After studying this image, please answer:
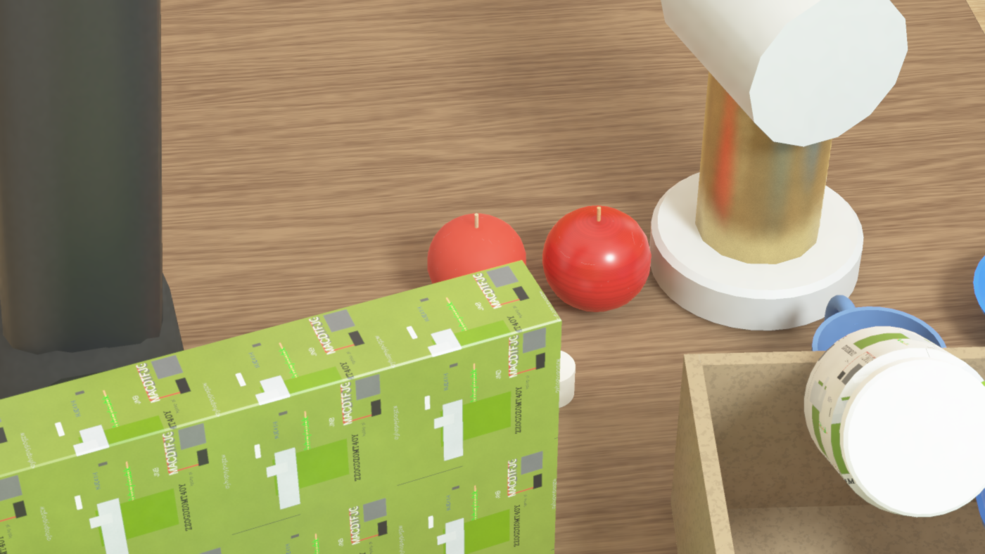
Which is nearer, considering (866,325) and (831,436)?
(831,436)

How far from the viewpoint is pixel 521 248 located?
4.158ft

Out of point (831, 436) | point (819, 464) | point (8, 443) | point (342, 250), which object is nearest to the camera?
point (8, 443)

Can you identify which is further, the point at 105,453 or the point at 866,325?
the point at 866,325

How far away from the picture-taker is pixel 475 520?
3.442 feet

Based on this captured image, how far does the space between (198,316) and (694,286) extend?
324 millimetres

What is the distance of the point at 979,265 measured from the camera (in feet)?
4.170

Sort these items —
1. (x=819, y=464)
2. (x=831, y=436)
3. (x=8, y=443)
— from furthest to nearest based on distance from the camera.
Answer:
(x=819, y=464) > (x=831, y=436) > (x=8, y=443)

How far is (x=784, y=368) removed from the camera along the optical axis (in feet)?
3.533

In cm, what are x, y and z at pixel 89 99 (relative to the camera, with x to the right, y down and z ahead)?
(-18.8, -8.3, 91.1)

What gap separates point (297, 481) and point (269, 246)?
1.260 ft

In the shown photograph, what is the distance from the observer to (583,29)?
153.8 cm

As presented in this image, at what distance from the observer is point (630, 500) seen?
1159 millimetres

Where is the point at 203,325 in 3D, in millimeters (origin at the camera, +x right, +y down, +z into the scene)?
(-188, 32, 1275)

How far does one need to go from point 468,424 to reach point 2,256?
0.252 metres

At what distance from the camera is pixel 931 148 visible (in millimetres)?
1420

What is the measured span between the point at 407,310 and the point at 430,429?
2.45 inches

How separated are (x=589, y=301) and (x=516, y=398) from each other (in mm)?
262

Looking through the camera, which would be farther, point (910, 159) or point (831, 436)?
point (910, 159)

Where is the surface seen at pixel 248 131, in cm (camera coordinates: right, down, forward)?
(-17.9, -10.7, 143.6)

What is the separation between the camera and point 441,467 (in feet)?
3.320

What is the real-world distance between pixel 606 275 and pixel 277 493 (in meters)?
0.340

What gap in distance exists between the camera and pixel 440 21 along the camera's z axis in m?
1.546
